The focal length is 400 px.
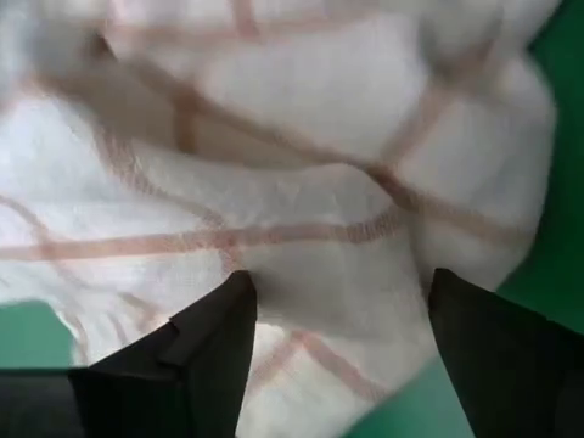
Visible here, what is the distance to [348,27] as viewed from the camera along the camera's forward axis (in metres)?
0.110

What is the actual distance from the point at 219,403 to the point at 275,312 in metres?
0.045

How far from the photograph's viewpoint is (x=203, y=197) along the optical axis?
11.0 cm

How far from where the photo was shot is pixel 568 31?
0.396ft

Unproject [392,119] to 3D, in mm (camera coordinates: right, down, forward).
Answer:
(28, -27, 108)

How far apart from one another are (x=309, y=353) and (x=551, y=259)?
0.087 meters

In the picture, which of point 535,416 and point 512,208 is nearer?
point 535,416

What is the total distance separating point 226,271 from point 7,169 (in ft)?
0.246

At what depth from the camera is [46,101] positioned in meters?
0.113

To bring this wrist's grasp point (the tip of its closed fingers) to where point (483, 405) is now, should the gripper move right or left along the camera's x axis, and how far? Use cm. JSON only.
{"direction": "right", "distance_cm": 2.5}

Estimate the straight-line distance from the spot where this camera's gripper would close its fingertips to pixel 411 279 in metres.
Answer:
0.020

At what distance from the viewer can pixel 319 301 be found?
113mm

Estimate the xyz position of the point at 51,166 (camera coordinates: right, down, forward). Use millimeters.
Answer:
(-71, -16, 118)

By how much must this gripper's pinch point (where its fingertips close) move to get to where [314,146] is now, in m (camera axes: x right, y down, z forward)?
(-0.007, -0.042, 0.011)

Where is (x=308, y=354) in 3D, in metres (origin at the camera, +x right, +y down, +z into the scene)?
(0.005, 0.044, 0.128)

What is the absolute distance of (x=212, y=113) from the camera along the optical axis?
0.431ft

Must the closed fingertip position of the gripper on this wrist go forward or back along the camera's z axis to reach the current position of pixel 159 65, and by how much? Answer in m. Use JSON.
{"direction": "forward", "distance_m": 0.031}

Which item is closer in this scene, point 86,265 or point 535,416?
point 535,416

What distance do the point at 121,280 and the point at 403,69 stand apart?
10.6 centimetres

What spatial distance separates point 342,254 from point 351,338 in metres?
0.030

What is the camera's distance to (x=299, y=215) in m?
0.106

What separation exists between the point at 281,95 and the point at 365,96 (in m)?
0.026

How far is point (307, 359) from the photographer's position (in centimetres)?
12.9

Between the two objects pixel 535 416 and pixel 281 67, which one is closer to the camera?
pixel 535 416

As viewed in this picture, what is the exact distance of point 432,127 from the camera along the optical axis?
10.4cm
